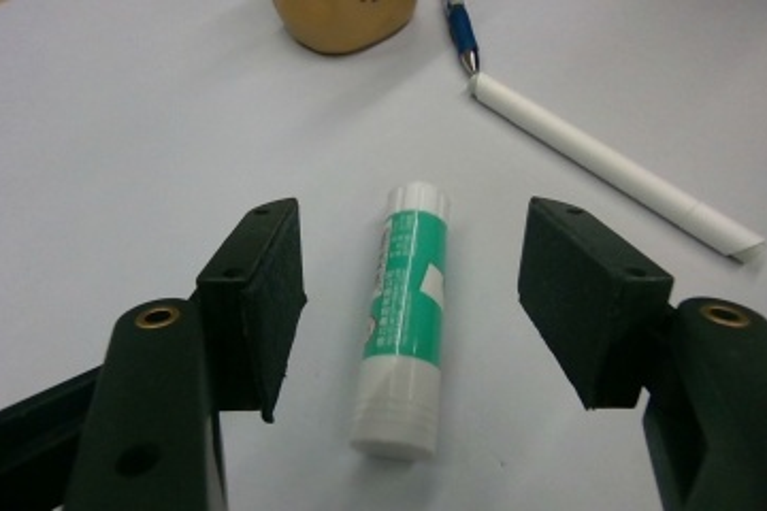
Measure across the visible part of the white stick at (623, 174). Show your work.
Actual size ~ 14.5 cm
Edge pixels: (469, 83), (755, 253)
Size in pixels = sqrt((755 - 469)**2 + (253 - 83)**2) = 333 px
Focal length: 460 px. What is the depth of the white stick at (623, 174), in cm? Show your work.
Depth = focal length * actual size / size in pixels = 460 * 14.5 / 333 = 20.0 cm
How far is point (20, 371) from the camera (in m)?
0.17
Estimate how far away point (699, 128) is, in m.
0.23
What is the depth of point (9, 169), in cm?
22.3
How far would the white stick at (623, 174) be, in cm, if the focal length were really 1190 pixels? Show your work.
Depth = focal length * actual size / size in pixels = 1190 * 14.5 / 333 = 51.8 cm
